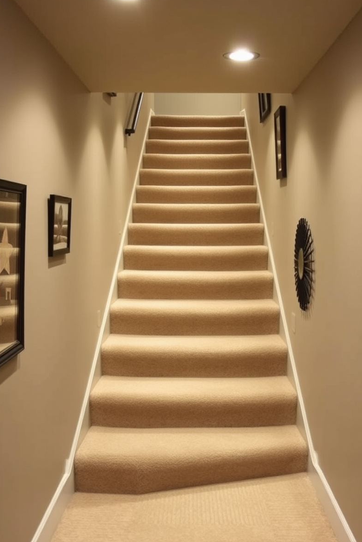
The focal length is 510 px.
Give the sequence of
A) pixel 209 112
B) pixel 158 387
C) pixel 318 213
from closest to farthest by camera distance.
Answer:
pixel 318 213 < pixel 158 387 < pixel 209 112

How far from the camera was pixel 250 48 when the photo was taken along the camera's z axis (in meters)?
2.20

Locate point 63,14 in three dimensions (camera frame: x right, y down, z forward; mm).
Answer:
(-436, -959, 1869)

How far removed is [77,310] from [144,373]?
32.3 inches

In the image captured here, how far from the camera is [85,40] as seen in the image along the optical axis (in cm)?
214

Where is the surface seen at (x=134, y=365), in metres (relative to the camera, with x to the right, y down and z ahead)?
(-0.31, 0.62, 3.37)

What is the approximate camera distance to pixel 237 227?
4399 millimetres

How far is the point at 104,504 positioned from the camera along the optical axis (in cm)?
264

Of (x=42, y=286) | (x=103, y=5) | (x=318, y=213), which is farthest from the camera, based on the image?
(x=318, y=213)

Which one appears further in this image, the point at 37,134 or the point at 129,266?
the point at 129,266

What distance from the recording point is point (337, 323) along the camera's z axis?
226cm

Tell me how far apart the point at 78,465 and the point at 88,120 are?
1.93m

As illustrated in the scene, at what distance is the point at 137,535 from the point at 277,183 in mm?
2501

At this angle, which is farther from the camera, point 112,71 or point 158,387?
point 158,387

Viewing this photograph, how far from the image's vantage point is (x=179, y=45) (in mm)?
2153

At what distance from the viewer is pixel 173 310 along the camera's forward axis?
3657 mm

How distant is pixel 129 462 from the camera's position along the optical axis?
2734mm

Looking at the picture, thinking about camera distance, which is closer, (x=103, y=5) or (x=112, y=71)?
(x=103, y=5)

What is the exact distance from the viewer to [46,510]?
230 cm

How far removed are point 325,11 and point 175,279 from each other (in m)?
2.41

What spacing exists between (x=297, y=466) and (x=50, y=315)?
5.32ft

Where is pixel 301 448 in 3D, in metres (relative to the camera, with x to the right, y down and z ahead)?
(0.67, 0.99, 2.84)

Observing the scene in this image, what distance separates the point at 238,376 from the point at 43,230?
1762mm
